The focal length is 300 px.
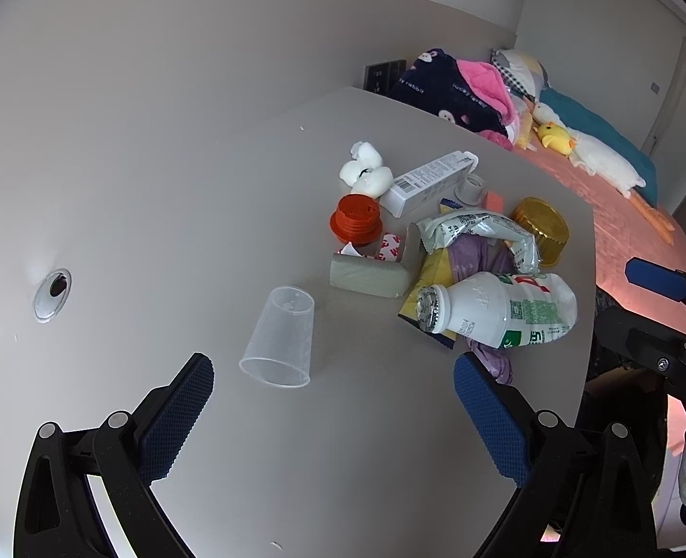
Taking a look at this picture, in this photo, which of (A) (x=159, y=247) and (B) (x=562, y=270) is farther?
(B) (x=562, y=270)

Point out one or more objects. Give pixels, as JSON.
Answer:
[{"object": "clear plastic cup", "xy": [282, 342]}]

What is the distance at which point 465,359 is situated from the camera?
0.10 meters

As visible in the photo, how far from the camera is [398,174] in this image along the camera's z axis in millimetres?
323

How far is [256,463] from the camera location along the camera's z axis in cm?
15.2

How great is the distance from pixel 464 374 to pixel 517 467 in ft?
0.15

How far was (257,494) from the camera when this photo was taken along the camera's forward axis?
140mm

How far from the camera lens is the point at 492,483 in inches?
5.85

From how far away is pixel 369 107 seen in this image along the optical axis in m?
0.43

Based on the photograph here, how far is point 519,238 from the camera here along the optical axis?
221mm

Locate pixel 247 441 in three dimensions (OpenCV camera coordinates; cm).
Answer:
(-6.0, 10.2, 15.9)

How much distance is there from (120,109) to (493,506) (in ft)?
1.57

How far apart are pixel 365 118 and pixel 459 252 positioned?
28.8 cm

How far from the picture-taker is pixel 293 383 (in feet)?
0.60

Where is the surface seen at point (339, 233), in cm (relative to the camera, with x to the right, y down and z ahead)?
(-0.3, -3.7, 24.2)

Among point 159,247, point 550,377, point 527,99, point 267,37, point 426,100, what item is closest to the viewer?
point 550,377

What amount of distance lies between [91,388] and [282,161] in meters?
0.31

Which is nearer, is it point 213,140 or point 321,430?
point 321,430
